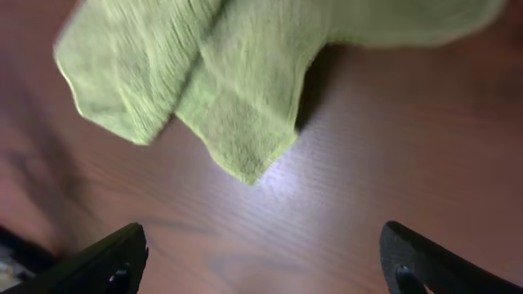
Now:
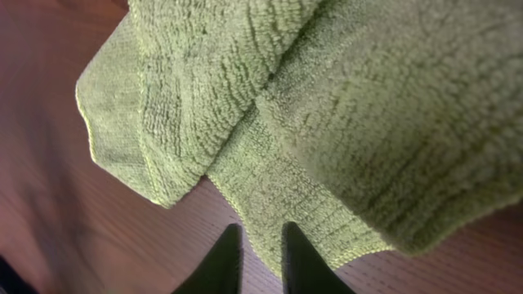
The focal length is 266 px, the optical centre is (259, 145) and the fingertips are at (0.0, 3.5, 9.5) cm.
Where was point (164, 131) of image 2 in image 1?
[138, 80]
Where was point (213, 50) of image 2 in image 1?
[165, 15]
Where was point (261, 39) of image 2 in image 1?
[196, 8]
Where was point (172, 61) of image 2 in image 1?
[136, 25]
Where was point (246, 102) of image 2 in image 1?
[194, 53]
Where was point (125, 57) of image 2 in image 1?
[96, 24]
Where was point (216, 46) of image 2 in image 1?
[166, 13]
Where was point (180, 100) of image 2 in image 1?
[147, 55]
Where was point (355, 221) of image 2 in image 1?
[277, 128]
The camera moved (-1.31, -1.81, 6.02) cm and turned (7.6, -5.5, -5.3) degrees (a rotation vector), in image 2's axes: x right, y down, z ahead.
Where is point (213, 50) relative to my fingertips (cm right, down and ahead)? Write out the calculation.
In image 1: (165, 15)
Lens distortion: small
With the camera's turn undone = (165, 15) rotated by (-7.6, 5.5, 5.3) degrees = (207, 53)
Disparity in x = 207 − 213 = -6 px, too small to triangulate
Depth by eye ≈ 10.5 cm
Right of the camera = (x − centre x) × depth / focal length = (213 − 259) × 10.5 / 266 = -1.8 cm
Down from the camera = (y − centre y) × depth / focal length = (50 − 145) × 10.5 / 266 = -3.8 cm
Offset = (right, down, depth) − fingertips = (-1.8, -3.8, 10.5) − (0.0, 3.5, 9.5) = (-1.8, -7.3, 1.0) cm
Is that point where the fingertips would close? no
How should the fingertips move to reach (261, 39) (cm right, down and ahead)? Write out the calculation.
In image 1: (196, 8)
Lens distortion: small
With the camera's turn undone = (196, 8) rotated by (-7.6, 5.5, 5.3) degrees = (236, 48)
Disparity in x = 236 − 261 = -25 px
Pixels from centre = 236 − 259 = -23 px
Depth = (focal length × move right − pixels from centre × move ahead) / disparity = (266 × (-1.31) − (-23) × 6.02) / (-25) = (-348.46 − (-138.46)) / (-25) = -210 / (-25) = 8.4 cm
Right of the camera = (x − centre x) × depth / focal length = (261 − 259) × 8.4 / 266 = 0.1 cm
Down from the camera = (y − centre y) × depth / focal length = (39 − 145) × 8.4 / 266 = -3.3 cm
Offset = (right, down, depth) − fingertips = (0.1, -3.3, 8.4) − (0.0, 3.5, 9.5) = (0.1, -6.8, -1.1) cm
Is that point where the fingertips would close? no
